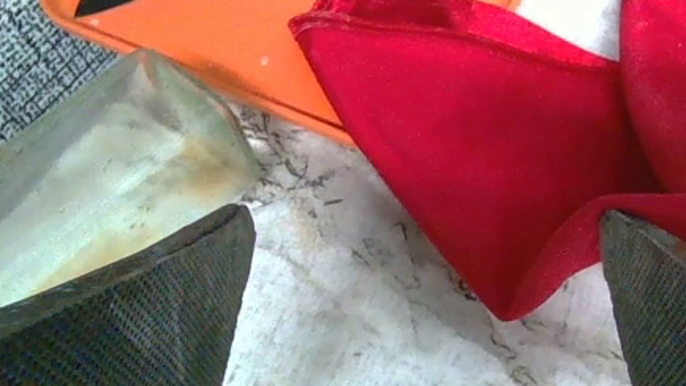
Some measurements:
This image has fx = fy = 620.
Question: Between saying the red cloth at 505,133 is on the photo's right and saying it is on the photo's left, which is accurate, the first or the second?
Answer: The first.

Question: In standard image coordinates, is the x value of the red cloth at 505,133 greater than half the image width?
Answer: Yes.

